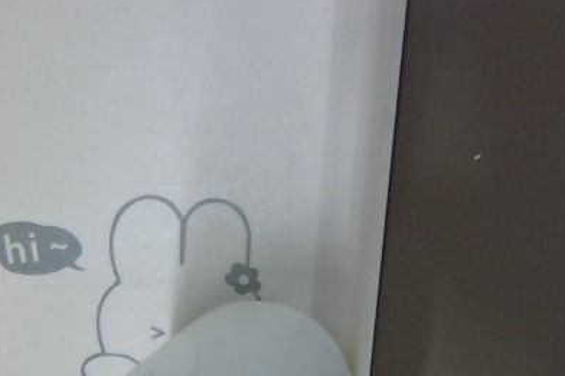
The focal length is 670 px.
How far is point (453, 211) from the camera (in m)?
0.202
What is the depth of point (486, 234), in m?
0.203
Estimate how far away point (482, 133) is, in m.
0.196
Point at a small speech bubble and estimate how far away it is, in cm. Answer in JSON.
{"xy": [26, 248], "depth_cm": 20.1}
